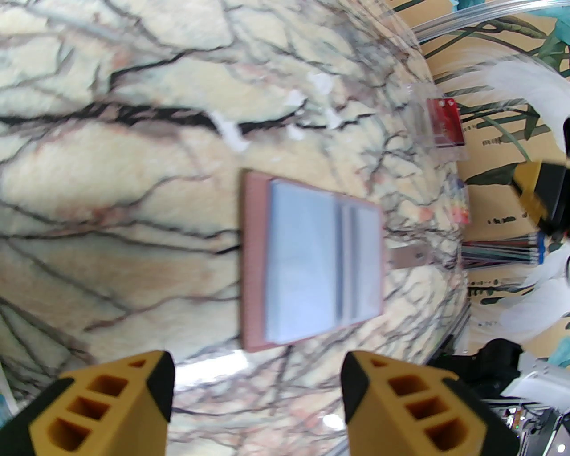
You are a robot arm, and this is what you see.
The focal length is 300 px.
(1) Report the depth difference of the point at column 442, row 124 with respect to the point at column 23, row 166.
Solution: The point at column 442, row 124 is 11.0 inches farther back.
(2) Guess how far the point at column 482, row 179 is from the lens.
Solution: 21.6 inches or so.
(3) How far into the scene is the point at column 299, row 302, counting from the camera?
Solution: 7.0 inches, roughly.
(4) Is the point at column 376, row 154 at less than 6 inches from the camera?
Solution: no
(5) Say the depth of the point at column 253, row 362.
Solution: Maybe 6.4 inches.
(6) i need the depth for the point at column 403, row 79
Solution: 15.8 inches or so.
